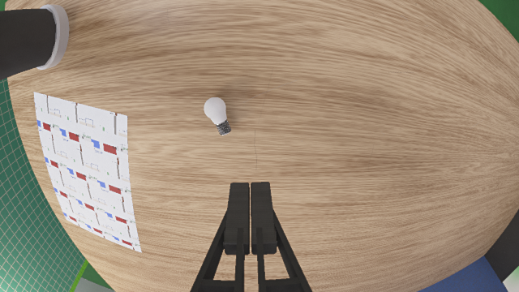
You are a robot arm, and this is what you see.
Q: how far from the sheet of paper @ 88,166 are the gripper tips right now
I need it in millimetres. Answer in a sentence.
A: Right now, the sheet of paper @ 88,166 is 293mm from the gripper tips.
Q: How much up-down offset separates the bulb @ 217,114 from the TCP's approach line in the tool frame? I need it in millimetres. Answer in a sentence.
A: In the end effector frame, the vertical misalignment between the approach axis and the bulb @ 217,114 is 8mm up.
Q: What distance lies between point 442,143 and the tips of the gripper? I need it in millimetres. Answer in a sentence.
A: The separation between the fingertips and point 442,143 measures 326mm.
